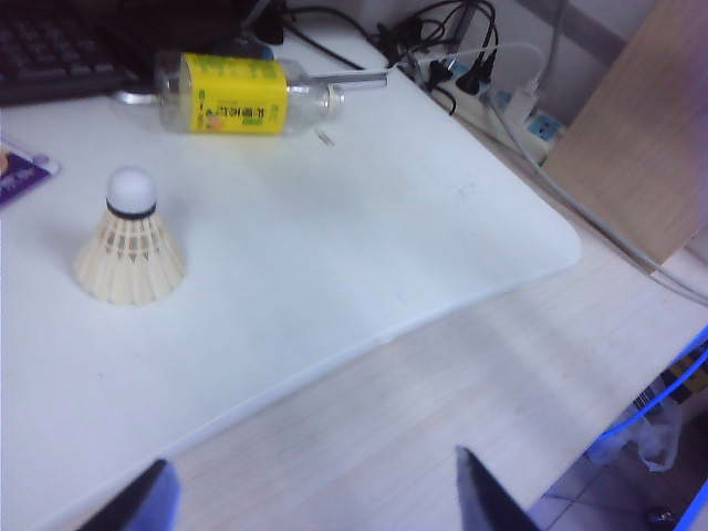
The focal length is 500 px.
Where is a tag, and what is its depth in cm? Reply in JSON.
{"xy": [239, 94], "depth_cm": 43.4}
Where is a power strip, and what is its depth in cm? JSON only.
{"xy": [539, 133], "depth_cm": 72.3}
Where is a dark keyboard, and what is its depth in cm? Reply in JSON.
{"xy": [52, 58], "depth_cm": 41.8}
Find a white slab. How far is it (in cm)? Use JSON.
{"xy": [325, 249], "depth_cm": 41.0}
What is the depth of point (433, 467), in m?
0.38
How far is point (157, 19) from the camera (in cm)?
49.0
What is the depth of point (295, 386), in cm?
33.1
